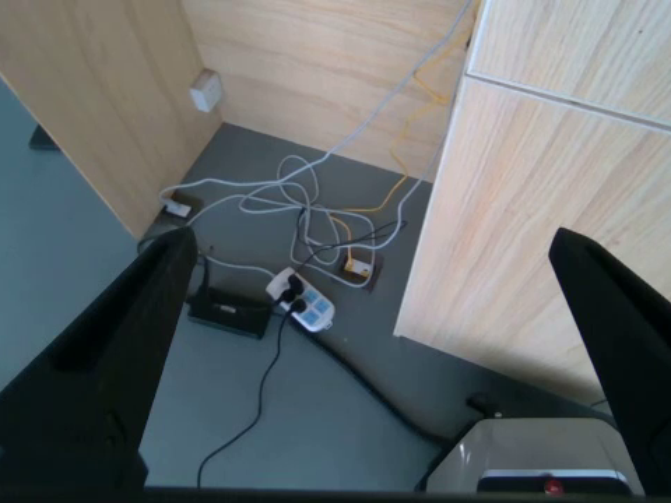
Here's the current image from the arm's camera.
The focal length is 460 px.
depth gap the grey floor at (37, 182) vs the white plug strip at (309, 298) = 18.1 centimeters
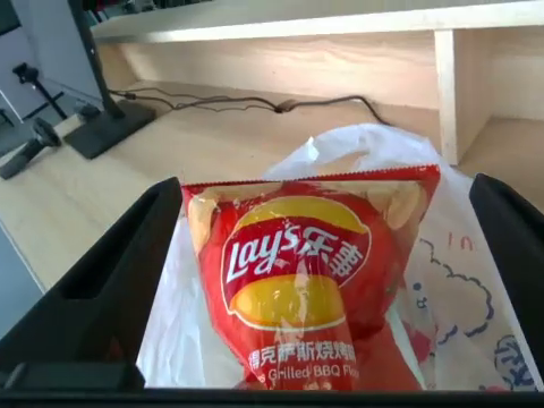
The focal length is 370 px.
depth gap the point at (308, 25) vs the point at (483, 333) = 14.1 centimeters
